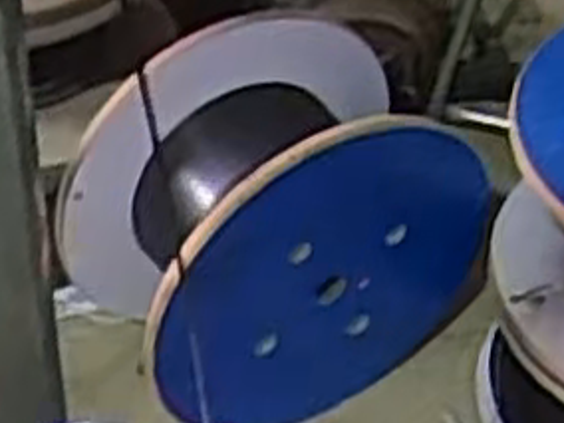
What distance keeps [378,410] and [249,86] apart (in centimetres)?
42.2

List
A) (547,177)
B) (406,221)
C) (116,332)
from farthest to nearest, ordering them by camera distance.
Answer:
1. (116,332)
2. (406,221)
3. (547,177)

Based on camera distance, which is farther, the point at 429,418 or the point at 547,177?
the point at 429,418

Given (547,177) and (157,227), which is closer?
(547,177)

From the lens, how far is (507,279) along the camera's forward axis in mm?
1473

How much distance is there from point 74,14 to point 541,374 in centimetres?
61.5

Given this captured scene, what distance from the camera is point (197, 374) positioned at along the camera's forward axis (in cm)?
149.9

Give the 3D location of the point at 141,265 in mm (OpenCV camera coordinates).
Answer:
(-153, 59, 1600)

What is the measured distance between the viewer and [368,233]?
1.487 m

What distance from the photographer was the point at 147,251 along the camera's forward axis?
1.579m

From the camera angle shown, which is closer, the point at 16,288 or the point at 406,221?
the point at 16,288

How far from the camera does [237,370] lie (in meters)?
1.529

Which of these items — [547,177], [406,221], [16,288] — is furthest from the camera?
[406,221]

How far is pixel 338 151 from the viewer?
138.7 cm

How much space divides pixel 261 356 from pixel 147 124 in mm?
271

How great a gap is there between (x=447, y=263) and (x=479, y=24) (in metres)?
0.523

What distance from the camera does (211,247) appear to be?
4.513 feet

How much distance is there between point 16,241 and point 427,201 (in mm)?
1222

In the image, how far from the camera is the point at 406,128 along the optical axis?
1421 mm

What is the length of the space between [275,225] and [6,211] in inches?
42.07

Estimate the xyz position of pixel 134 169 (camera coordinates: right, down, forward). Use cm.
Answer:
(-15.0, -4.2, 149.5)

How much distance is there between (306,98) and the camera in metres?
1.599

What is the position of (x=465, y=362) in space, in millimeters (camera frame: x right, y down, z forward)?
(222, 183, 1744)
